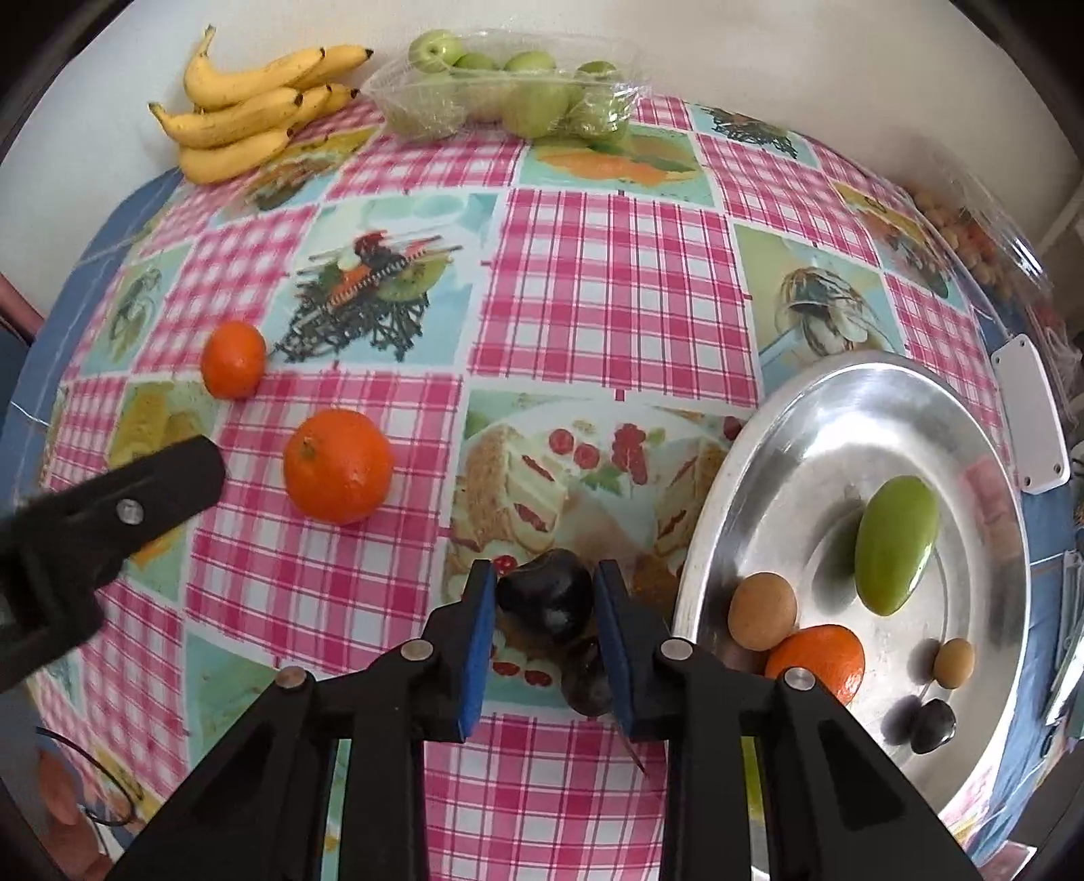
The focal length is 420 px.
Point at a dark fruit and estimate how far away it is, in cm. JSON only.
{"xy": [547, 594], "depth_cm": 11.7}
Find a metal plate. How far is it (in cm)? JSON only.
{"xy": [852, 423], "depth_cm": 14.7}
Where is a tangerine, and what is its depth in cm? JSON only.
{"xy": [337, 460], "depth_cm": 12.0}
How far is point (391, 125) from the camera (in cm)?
20.1
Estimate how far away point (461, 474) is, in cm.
15.2
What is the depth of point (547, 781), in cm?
11.8
